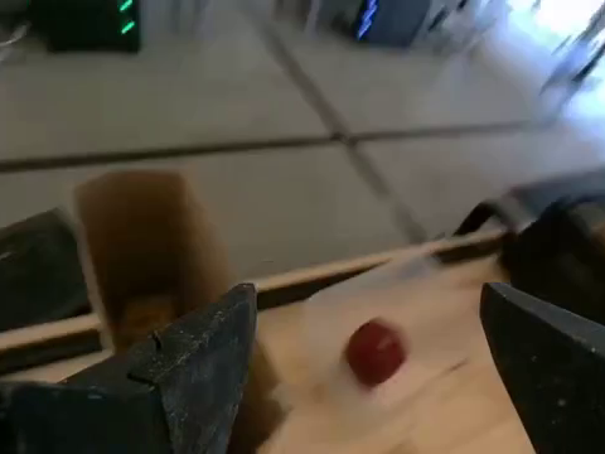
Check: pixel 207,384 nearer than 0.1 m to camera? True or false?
True.
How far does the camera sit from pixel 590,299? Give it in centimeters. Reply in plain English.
The distance between the lens and pixel 590,299 is 52.7 cm.
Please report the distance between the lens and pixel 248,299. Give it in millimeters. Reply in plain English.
In this image, the depth of pixel 248,299 is roughly 97 mm.
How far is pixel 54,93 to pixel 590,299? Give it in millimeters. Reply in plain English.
The Euclidean distance from pixel 54,93 to pixel 590,299 measures 2311 mm.
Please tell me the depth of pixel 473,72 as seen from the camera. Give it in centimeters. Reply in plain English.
In this image, the depth of pixel 473,72 is roughly 366.2 cm.
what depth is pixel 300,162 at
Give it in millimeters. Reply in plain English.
Pixel 300,162 lies at roughly 2148 mm from the camera.
